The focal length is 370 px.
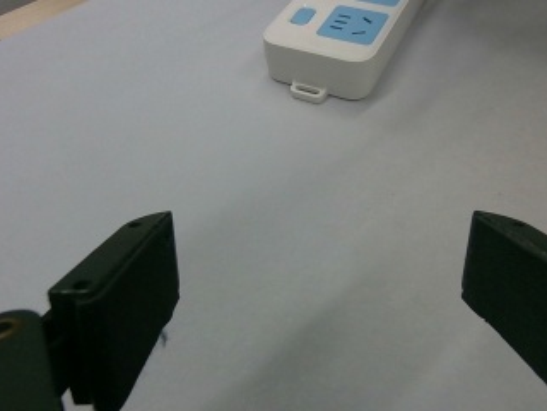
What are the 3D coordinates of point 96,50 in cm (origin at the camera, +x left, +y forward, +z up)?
(13.5, 29.0, 11.8)

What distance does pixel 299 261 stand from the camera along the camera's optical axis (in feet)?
0.552

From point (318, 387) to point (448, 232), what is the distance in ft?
0.292

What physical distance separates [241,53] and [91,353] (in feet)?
0.780

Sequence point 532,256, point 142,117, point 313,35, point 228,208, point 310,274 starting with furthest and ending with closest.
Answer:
point 142,117 → point 313,35 → point 228,208 → point 310,274 → point 532,256

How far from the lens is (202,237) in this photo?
0.598 feet

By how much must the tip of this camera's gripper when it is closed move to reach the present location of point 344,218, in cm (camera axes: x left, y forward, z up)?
(-1.9, 6.5, 0.1)

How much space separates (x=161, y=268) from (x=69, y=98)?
0.224 metres

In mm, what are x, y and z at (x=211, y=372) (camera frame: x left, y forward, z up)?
(24, 147, -66)

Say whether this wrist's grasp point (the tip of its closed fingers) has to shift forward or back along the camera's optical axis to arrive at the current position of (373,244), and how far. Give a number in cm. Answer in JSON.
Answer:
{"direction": "forward", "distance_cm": 5.5}

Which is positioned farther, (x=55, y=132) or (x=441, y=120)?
(x=55, y=132)

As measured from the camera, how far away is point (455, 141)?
195 mm

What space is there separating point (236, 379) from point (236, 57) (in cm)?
20.8

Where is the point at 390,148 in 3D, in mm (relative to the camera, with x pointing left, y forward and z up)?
(-64, 198, 31)

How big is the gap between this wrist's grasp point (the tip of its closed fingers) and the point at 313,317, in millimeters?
56

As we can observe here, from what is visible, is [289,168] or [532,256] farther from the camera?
[289,168]

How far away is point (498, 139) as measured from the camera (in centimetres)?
19.2

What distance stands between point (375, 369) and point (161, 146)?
0.164 meters

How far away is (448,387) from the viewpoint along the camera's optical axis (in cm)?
13.2

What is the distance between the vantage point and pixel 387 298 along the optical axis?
15.3 cm

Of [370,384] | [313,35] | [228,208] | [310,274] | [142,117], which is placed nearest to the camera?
[370,384]

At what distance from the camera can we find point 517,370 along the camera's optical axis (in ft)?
0.431

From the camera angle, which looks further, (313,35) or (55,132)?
(55,132)

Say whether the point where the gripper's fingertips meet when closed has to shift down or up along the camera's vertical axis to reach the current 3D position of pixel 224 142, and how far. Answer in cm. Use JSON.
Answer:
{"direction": "up", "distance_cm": 4.4}

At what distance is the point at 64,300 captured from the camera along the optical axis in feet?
0.213

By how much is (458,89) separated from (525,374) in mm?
158

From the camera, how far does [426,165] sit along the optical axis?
0.189 m
